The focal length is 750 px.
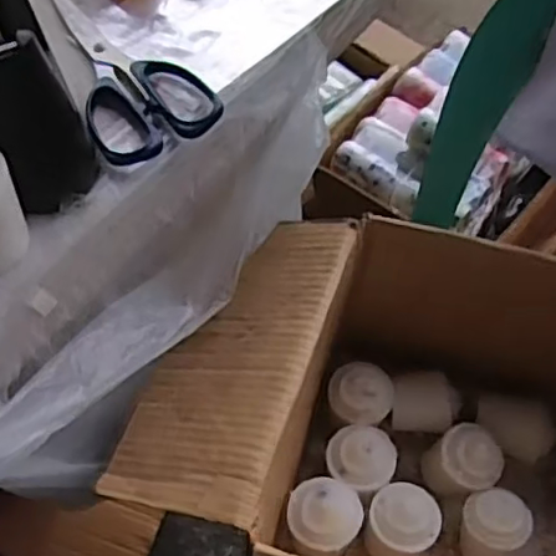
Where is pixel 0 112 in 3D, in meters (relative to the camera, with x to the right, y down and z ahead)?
(-0.144, -0.086, 0.400)

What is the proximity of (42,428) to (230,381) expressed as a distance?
0.133 metres

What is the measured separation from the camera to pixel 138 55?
20.08 inches

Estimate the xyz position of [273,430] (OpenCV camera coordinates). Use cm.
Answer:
(-0.3, 9.9, 47.8)

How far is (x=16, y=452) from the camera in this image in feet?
1.422

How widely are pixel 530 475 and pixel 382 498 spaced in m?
0.161

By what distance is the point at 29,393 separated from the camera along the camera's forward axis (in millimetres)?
443

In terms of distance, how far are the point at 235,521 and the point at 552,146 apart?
1.305 ft

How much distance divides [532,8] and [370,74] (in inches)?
29.35

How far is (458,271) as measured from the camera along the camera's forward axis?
24.77 inches

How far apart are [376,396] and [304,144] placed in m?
0.235

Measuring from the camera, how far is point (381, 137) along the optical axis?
1014 millimetres

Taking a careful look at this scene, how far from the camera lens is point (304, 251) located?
573 mm

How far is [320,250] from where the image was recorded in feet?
1.858

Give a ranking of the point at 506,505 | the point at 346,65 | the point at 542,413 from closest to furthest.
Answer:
the point at 506,505 → the point at 542,413 → the point at 346,65

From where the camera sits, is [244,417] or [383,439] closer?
[244,417]

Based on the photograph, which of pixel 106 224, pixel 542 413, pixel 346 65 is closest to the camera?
pixel 106 224

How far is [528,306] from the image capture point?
63.5cm

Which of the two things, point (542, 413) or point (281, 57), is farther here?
point (542, 413)

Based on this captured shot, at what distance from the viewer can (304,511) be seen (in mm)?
577

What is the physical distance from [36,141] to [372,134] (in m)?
0.663

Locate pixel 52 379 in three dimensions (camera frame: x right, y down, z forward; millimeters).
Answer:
(-137, 62, 457)

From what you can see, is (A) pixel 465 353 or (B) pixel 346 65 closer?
(A) pixel 465 353
